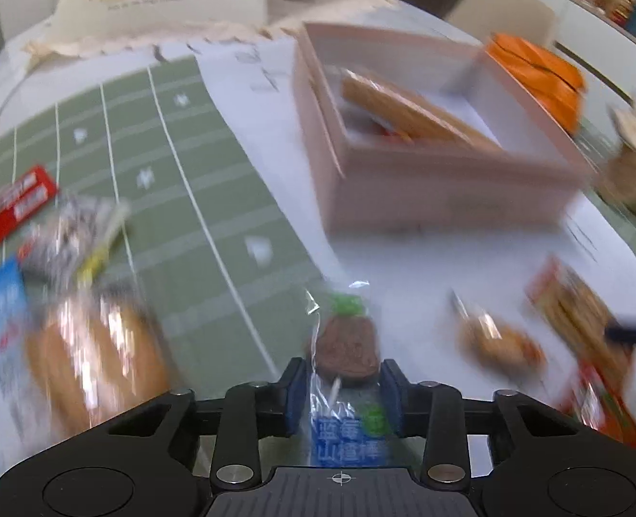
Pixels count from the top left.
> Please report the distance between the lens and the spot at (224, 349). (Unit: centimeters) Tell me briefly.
About 17.2 cm.
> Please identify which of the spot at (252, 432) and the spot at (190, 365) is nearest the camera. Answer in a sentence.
The spot at (252, 432) is in front.
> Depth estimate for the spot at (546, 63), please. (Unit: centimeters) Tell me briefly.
35.2 cm or so.
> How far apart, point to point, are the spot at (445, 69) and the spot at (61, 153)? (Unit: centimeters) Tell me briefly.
approx 38.5 cm
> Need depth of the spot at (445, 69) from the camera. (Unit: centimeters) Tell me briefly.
Roughly 33.3 cm.
